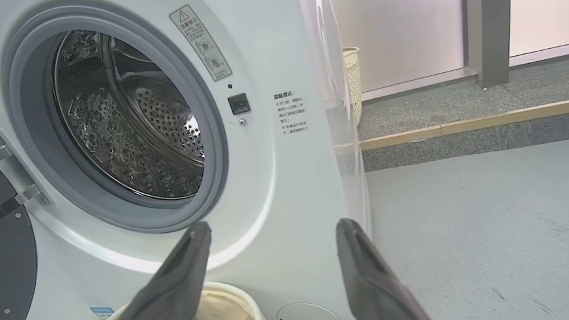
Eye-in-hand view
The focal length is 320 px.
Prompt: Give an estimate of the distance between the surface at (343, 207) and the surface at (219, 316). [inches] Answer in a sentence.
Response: My estimate is 12.1 inches.

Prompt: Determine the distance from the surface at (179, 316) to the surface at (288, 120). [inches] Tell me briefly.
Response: 11.8 inches or so.

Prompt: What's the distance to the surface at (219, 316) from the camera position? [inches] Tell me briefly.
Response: 21.0 inches.

